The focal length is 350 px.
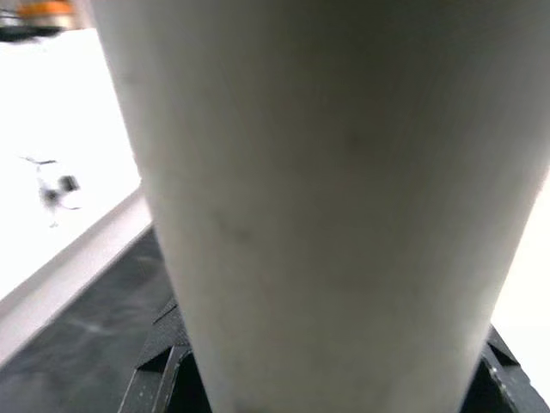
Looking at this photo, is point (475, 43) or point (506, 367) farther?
point (506, 367)

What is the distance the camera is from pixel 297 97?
4.1 centimetres

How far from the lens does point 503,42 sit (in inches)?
1.57

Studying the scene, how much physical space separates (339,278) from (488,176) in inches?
0.93

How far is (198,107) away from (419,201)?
1.21 inches

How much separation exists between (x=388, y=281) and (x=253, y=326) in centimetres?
2.2

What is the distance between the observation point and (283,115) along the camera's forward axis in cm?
4.2

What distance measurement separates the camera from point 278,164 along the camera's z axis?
0.143 ft

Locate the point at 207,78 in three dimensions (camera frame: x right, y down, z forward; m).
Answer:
(-0.009, -0.015, 0.042)

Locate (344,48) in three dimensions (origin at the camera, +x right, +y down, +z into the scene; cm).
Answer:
(0.8, -1.8, 3.9)

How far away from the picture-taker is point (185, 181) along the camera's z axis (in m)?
0.05

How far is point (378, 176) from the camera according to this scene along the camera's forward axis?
0.141 ft

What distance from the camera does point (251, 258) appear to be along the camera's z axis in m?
0.05

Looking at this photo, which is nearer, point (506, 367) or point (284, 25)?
point (284, 25)

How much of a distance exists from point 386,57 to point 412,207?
0.061 ft

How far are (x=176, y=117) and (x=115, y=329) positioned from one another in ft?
0.70

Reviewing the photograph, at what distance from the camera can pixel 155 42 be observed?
43 millimetres

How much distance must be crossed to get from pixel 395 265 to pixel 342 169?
1.6cm

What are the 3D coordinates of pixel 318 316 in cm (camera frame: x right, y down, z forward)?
(0.6, 1.7, 5.1)

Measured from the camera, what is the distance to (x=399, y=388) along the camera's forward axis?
59 millimetres
